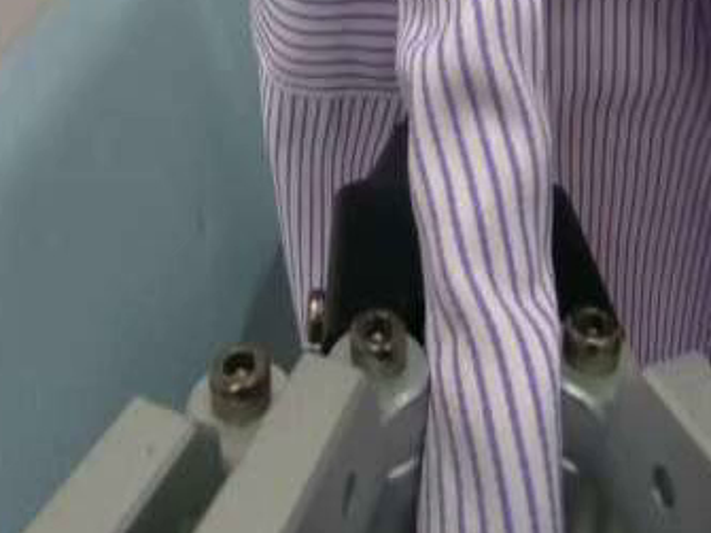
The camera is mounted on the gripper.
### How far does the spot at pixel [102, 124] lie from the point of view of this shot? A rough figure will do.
approximately 0.74 m

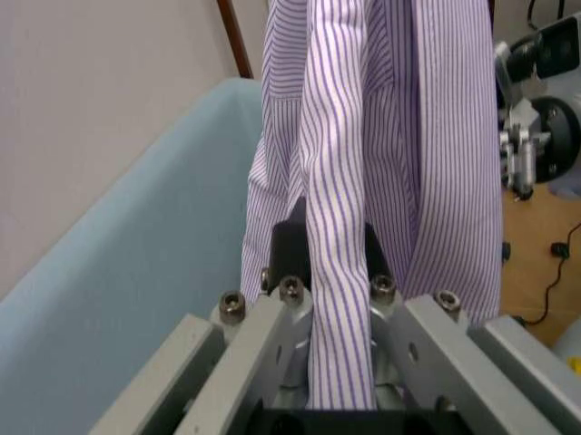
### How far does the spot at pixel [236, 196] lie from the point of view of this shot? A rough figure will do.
approximately 0.90 m

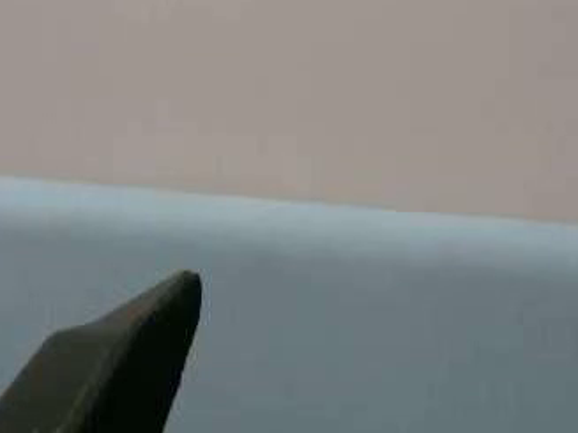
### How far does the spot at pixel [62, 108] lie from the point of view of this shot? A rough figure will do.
approximately 0.91 m

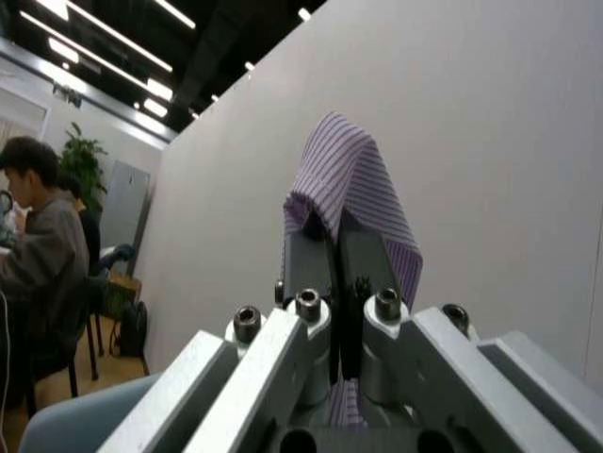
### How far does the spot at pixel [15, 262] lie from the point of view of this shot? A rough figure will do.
approximately 1.34 m

